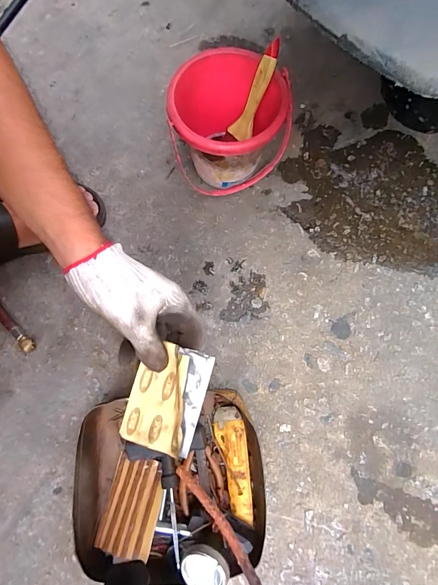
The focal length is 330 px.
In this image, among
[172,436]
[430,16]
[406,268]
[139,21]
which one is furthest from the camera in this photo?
[139,21]

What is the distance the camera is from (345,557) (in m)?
0.402

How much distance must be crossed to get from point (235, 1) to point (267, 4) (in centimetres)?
6.1

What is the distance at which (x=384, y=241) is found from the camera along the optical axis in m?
0.512

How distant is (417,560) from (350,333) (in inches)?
10.98

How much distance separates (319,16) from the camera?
0.606 ft

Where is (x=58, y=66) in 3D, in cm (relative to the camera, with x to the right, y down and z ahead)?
(-29.1, -40.8, 60.0)

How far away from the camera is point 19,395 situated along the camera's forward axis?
45.8 cm

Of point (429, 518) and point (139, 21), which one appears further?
point (139, 21)

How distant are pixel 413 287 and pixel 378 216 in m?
0.121

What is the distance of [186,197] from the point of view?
20.89 inches

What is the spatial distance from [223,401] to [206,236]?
0.797ft

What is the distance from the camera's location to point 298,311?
1.576 ft

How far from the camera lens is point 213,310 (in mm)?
482

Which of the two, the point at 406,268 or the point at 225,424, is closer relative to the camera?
the point at 225,424

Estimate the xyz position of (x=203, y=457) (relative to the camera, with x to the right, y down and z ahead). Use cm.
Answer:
(-1.9, 20.8, 41.8)

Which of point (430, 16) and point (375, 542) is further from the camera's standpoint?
point (375, 542)

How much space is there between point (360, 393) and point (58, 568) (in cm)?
44.0

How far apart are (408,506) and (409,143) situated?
543 millimetres

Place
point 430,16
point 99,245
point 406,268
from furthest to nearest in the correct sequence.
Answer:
1. point 406,268
2. point 99,245
3. point 430,16

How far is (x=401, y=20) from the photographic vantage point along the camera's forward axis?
0.548ft

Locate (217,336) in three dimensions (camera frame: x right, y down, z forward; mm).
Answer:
(-3, 63, 472)

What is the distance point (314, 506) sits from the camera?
1.366 ft
